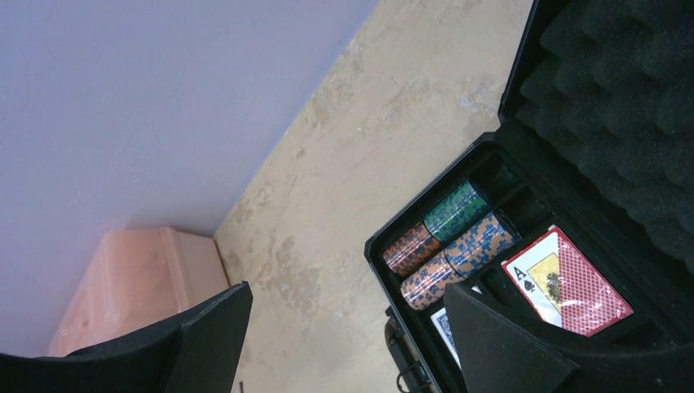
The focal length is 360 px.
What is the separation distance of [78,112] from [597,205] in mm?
645

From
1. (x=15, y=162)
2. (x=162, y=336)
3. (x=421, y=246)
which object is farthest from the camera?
(x=15, y=162)

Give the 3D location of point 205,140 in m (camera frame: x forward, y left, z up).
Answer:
(0.626, 0.262, 0.107)

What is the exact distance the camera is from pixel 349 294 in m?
0.52

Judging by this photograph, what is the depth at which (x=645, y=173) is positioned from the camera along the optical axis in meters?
0.25

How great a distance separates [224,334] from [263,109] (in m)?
0.57

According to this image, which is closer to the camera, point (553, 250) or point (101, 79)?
point (553, 250)

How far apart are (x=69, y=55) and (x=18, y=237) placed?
350 millimetres

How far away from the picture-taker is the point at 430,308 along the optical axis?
40.8 centimetres

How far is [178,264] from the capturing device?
0.66 metres

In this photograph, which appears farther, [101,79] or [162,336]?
[101,79]

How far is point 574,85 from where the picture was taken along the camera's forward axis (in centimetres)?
27.3

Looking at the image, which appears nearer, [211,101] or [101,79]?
[101,79]

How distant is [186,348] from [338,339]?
0.47m

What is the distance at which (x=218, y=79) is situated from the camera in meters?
0.56

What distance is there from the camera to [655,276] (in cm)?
25.7

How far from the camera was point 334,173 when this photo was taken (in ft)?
1.90

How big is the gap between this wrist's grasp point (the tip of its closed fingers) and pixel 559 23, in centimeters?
25.4

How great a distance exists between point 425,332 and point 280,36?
0.48m

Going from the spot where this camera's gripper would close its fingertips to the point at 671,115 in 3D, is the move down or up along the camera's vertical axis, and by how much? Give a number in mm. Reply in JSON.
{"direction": "up", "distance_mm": 89}

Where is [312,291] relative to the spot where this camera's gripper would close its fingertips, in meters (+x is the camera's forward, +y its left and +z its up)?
(0.428, 0.064, -0.111)

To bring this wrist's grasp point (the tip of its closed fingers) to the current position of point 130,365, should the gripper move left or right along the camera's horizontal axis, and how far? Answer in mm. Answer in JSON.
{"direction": "left", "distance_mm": 39}

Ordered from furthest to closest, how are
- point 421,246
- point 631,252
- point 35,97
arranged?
point 35,97 → point 421,246 → point 631,252

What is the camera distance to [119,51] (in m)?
0.47

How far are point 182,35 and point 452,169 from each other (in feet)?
1.36

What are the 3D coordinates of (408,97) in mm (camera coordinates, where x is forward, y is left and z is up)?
(505, -79, 148)

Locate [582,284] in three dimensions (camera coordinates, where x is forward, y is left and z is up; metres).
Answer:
(0.314, -0.205, -0.075)
